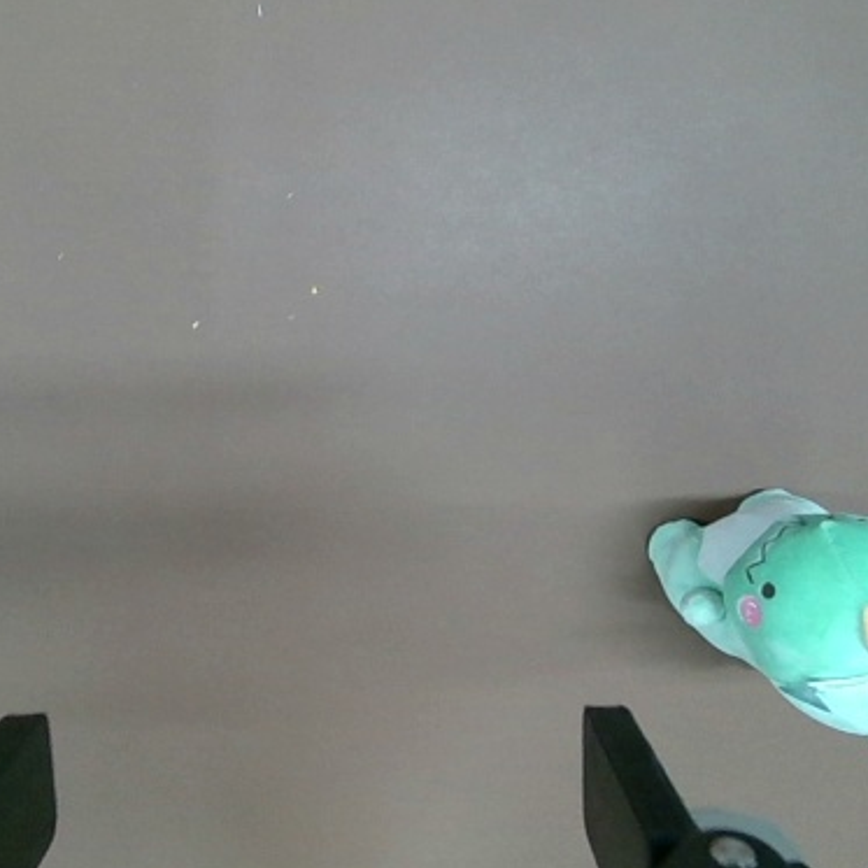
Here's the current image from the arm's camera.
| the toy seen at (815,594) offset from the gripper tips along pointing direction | 27.0 cm. |
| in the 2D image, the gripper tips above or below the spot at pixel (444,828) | Above. |
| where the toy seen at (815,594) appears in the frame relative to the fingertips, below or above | Above. |
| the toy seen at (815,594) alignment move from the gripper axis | 23.0 cm right; 6.9 cm down. |
